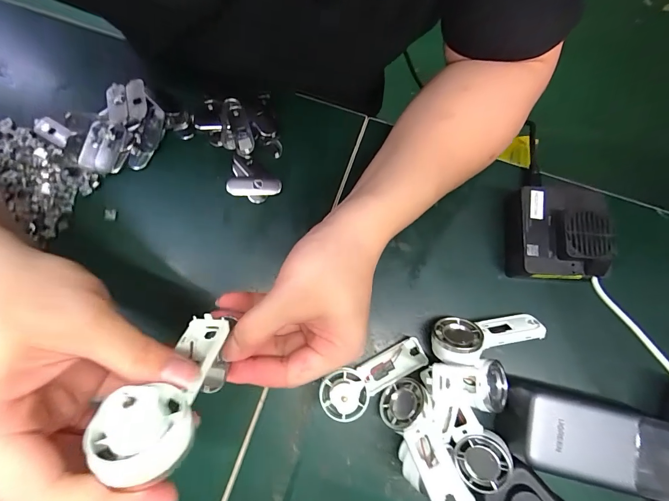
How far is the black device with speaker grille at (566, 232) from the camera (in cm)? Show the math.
Edges: (504, 232), (613, 232)
Actual size ≈ 9.5 cm
Apparent size = 613 - 504 = 109 px
Focal length ≈ 340 px
Distance from the camera = focal length × actual size / apparent size = 340 × 9.5 / 109 = 29.6 cm
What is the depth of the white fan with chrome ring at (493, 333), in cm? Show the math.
Edges: (430, 342), (545, 336)
Actual size ≈ 9.7 cm
Apparent size = √((545 - 430)² + (342 - 336)²) = 115 px
Distance from the camera = focal length × actual size / apparent size = 340 × 9.7 / 115 = 28.7 cm
